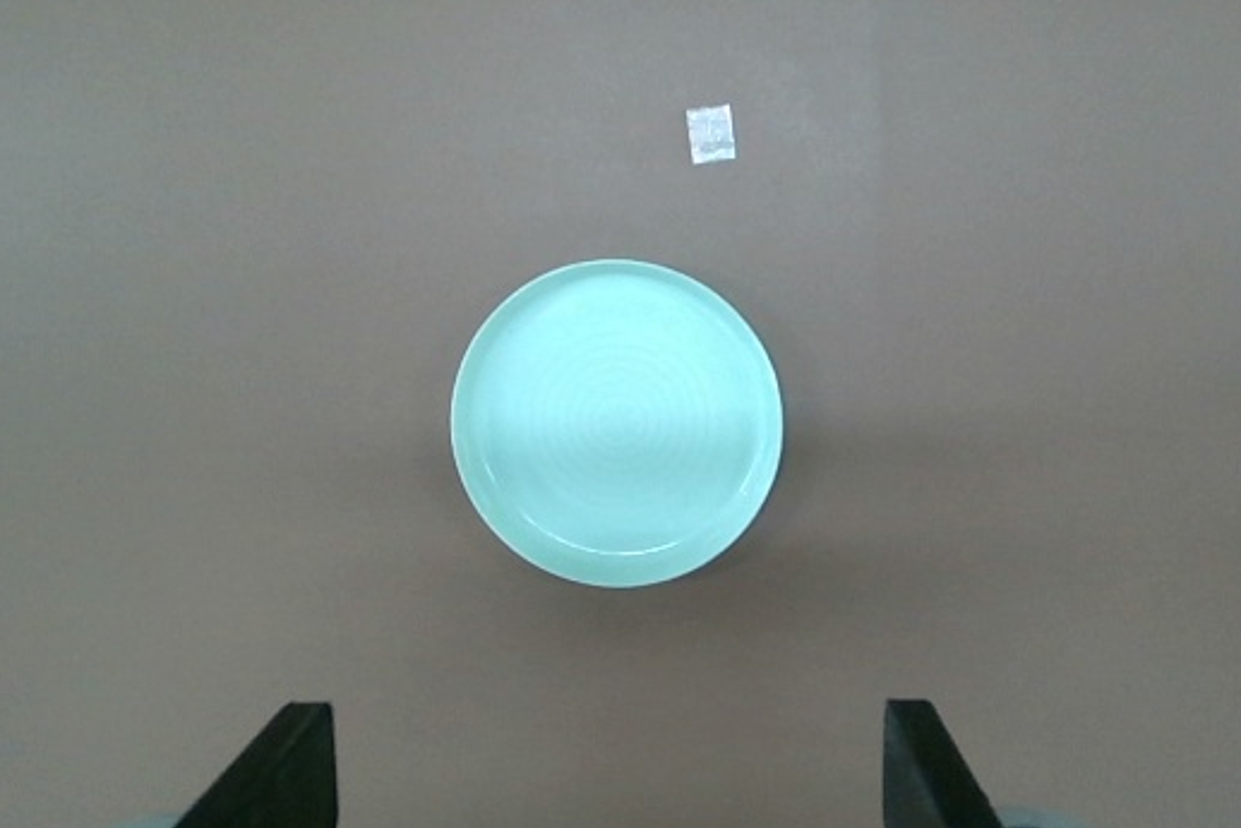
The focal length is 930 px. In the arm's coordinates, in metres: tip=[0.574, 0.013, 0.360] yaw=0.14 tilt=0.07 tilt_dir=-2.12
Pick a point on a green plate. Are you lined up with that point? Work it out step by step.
Green plate: pixel (618, 426)
Going straight down, the gripper lands at: (682, 386)
Gap right in the image ≈ -0.037 m
Gap up in the image ≈ -0.022 m
Image right, in the arm's axes = (cos(yaw), sin(yaw)) = (cos(0.14), sin(0.14)) = (0.990, 0.140)
Image up, in the arm's axes = (-sin(yaw), cos(yaw)) = (-0.140, 0.990)
Move = gap right · image right + gap up · image up = -0.037 · (0.990, 0.140) + (-0.022) · (-0.140, 0.990) = (-0.034, -0.027) m
Goal = tip + move = (0.574, 0.013) + (-0.034, -0.027) = (0.540, -0.014) m
Distance to move = √((-0.034)² + (-0.027)²) = 0.043 m
Lined up (within 0.02 m)? 0.043 ≥ 0.02, so no
